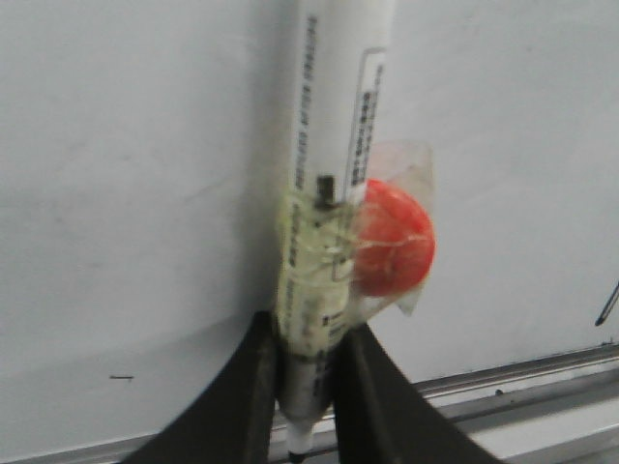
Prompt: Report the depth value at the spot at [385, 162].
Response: That's 10.9 centimeters.

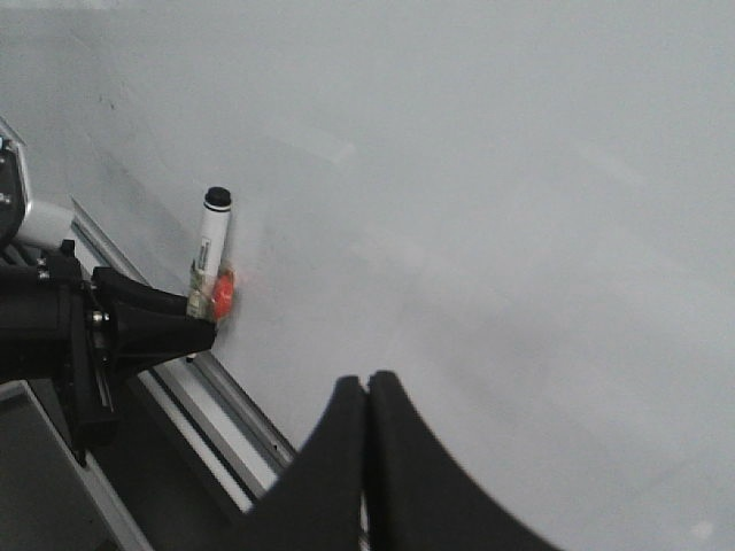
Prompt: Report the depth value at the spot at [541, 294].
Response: That's 21.2 centimeters.

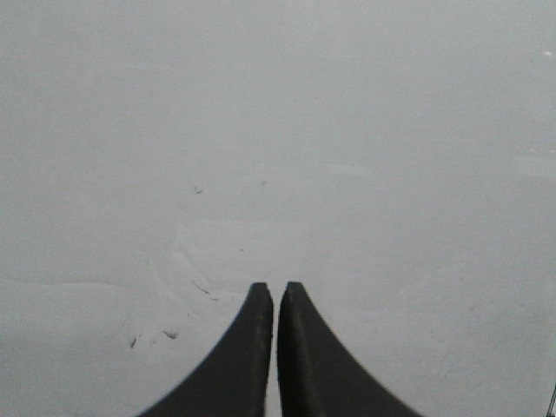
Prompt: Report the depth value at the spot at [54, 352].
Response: That's 19.6 centimeters.

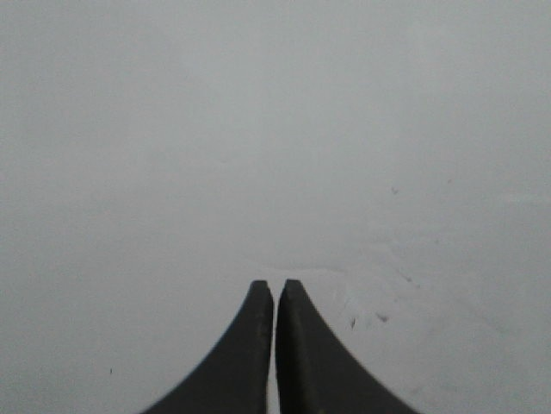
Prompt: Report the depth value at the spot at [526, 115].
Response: That's 24.4 centimeters.

